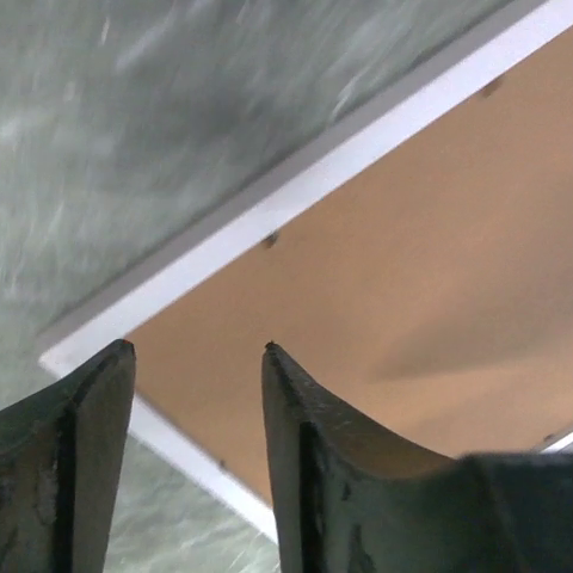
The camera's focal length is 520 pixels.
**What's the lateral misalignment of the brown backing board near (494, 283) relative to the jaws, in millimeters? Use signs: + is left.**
-155

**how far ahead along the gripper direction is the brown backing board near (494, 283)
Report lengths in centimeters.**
9.8

